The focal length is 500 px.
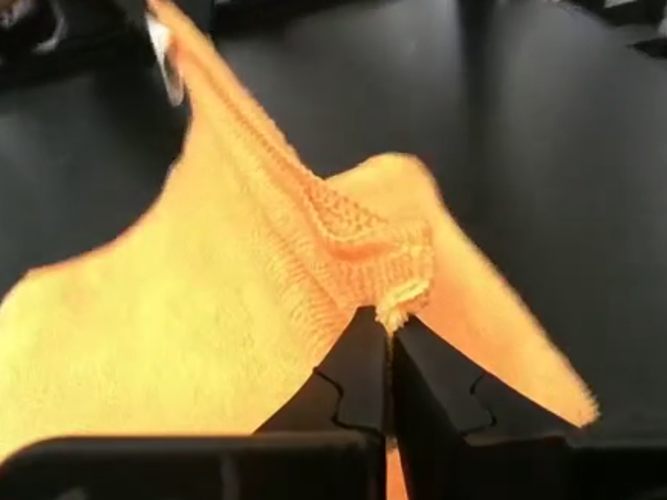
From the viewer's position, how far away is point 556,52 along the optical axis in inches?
11.83

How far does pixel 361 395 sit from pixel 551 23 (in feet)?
1.111

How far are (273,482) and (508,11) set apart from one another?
380mm

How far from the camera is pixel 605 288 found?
0.626ft

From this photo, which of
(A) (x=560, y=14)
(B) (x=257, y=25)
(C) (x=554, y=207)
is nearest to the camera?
(C) (x=554, y=207)

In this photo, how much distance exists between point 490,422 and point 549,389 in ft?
0.392

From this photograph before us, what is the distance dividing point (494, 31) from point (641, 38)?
8.8 centimetres

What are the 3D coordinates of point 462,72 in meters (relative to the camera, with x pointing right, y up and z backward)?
(0.079, 0.108, -0.299)

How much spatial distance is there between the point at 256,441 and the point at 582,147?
25.2 cm

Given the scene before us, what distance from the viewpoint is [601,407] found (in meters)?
0.162

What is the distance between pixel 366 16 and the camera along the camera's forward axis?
1.200 ft

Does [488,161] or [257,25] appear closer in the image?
[488,161]

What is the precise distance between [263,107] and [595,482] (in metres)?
0.293

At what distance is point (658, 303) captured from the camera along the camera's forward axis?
0.183 m

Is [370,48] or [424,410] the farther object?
[370,48]

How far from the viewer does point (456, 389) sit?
6.9 centimetres

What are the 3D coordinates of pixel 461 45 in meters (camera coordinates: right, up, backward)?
(0.083, 0.134, -0.321)

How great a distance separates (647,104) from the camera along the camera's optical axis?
0.846 ft

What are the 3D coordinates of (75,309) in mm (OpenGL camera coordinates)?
(-99, -23, -190)

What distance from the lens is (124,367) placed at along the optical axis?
170 millimetres

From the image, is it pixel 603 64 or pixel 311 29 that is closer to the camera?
pixel 603 64

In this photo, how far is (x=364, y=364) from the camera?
0.255 feet

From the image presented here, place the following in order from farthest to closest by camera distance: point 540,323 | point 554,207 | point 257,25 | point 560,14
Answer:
point 257,25 > point 560,14 > point 554,207 > point 540,323
